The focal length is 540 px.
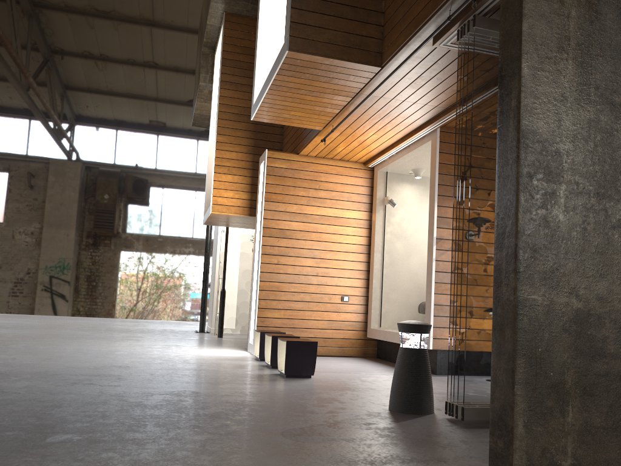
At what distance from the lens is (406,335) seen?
4151mm

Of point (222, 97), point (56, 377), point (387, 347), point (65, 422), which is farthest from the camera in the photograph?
point (222, 97)

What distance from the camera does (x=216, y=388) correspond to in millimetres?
4719

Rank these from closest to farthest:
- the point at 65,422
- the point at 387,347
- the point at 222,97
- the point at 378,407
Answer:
1. the point at 65,422
2. the point at 378,407
3. the point at 387,347
4. the point at 222,97

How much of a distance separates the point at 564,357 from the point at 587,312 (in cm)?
20

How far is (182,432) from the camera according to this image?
311cm

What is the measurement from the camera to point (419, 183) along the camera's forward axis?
28.2 feet

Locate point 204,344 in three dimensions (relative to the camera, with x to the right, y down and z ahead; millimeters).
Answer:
(-1803, 1449, 9150)

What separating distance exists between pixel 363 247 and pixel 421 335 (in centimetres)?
439

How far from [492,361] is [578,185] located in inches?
30.5

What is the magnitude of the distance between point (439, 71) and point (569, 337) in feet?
12.2

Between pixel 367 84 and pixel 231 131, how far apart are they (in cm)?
417

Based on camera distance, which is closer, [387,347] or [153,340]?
[387,347]

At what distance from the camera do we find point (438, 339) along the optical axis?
6.44 metres

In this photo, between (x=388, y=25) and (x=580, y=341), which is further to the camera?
(x=388, y=25)

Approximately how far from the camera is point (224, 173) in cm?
912

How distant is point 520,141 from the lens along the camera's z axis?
207 centimetres

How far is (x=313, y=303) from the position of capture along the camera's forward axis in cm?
817

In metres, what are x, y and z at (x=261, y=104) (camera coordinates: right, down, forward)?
(-0.57, -1.81, 6.23)

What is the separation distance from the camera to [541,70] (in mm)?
2112

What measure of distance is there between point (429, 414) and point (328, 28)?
3.54m

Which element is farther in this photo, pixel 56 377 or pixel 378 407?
pixel 56 377

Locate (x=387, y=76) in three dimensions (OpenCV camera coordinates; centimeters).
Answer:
(74, -176, 516)
